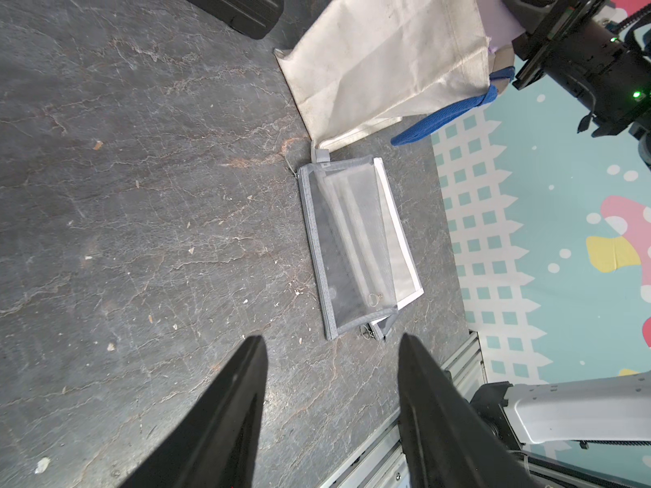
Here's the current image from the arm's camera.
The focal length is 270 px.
Query: Which has more distance from the camera: pixel column 431, row 386 or pixel column 580, row 334? Use a full sentence.
Result: Of pixel column 580, row 334 and pixel column 431, row 386, the one farther from the camera is pixel column 580, row 334.
Query: Depth reading at pixel column 388, row 75? Use a full sentence.
Result: Pixel column 388, row 75 sits 330 mm from the camera.
Query: how far apart pixel column 274, row 360 and pixel column 514, row 240
Use a full sentence.
Result: The Euclidean distance from pixel column 274, row 360 to pixel column 514, row 240 measures 637 mm.
